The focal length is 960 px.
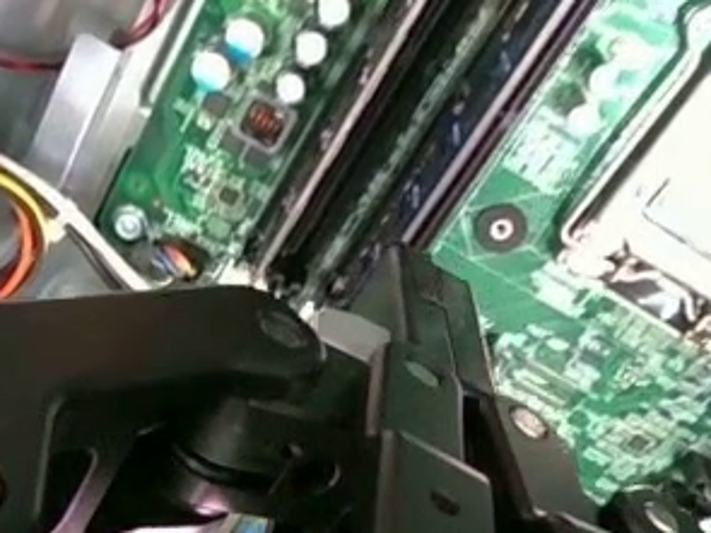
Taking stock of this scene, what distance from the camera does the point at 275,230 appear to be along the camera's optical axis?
0.673ft

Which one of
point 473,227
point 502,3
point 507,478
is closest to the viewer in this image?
point 507,478

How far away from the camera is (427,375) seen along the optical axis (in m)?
0.122

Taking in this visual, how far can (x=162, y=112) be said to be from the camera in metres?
0.214

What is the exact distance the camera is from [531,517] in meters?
0.103

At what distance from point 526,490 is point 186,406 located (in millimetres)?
40

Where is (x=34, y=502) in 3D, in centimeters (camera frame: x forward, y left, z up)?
(7.3, 2.5, -1.8)

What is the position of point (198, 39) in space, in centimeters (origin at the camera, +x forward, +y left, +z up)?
(20.5, 3.3, 4.7)

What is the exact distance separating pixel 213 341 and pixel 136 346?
10mm

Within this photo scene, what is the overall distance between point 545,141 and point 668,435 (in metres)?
0.086

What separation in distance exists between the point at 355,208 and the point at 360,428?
0.111 meters

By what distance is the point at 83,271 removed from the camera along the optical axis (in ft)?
0.793

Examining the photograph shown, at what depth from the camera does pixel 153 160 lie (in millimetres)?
219

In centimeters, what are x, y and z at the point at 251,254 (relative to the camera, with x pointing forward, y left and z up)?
(21.4, 2.3, 0.2)

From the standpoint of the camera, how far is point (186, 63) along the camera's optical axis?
8.21 inches

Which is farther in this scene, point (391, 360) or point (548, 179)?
point (548, 179)

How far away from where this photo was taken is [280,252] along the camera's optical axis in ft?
0.705

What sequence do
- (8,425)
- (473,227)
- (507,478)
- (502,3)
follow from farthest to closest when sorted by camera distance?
(473,227), (502,3), (507,478), (8,425)

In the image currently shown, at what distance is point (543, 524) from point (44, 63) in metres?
0.171

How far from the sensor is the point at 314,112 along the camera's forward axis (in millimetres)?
202

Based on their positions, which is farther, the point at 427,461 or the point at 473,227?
the point at 473,227

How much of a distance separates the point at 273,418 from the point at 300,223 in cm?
10.8

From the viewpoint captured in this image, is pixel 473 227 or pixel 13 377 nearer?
pixel 13 377
